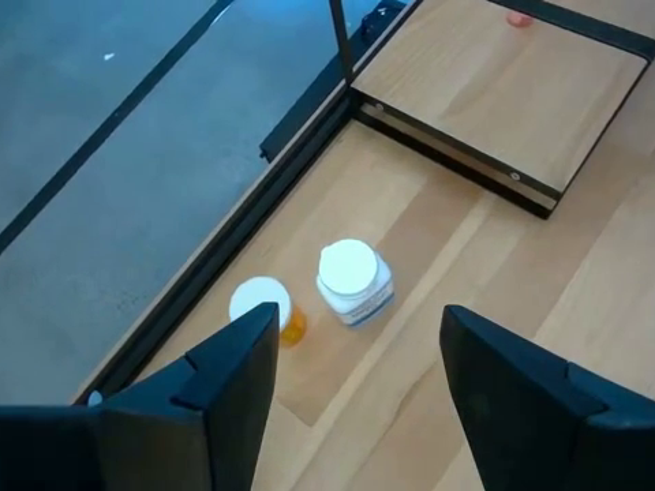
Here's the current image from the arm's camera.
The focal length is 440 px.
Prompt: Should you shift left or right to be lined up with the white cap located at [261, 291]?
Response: left

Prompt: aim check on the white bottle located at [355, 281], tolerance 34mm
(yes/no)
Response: no

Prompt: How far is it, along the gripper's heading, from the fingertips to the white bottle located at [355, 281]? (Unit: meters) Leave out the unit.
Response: 0.17

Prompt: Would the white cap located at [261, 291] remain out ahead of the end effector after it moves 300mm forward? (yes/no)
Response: no

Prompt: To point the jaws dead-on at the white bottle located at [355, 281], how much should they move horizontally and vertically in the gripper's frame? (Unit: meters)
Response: 0.01 to the right, 0.06 down

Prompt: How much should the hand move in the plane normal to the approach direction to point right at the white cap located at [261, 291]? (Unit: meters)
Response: 0.05 to the left, 0.08 down

